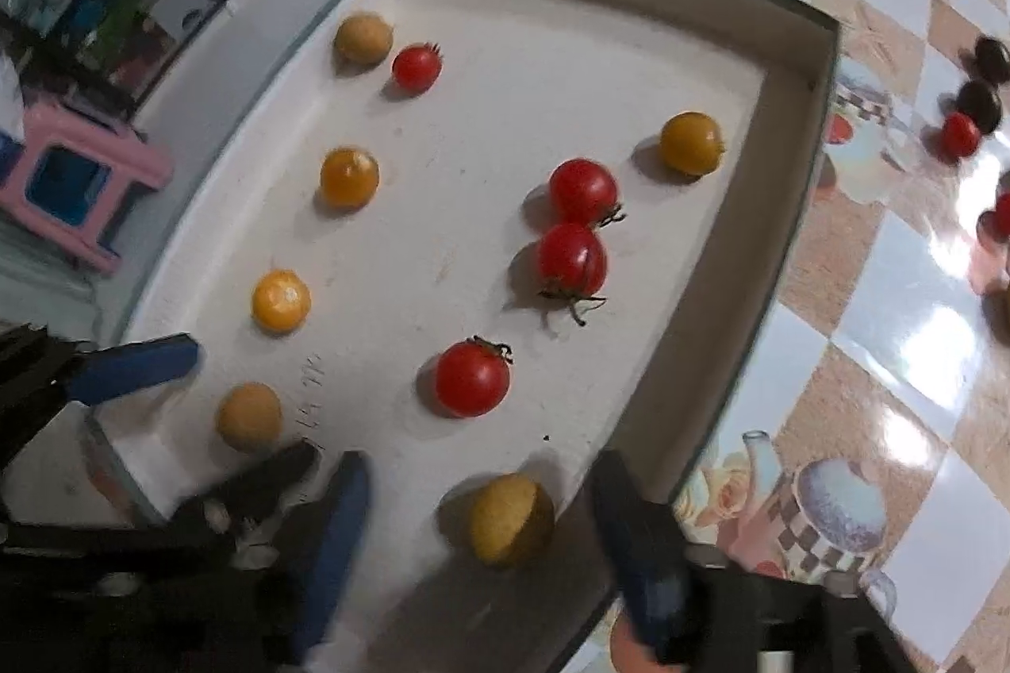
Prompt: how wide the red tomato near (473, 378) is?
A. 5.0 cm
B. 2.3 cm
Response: B

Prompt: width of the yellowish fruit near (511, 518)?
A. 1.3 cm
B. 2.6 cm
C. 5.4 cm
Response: B

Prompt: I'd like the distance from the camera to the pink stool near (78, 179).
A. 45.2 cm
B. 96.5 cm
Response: B

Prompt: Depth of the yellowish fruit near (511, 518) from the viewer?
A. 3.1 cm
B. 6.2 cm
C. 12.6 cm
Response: C

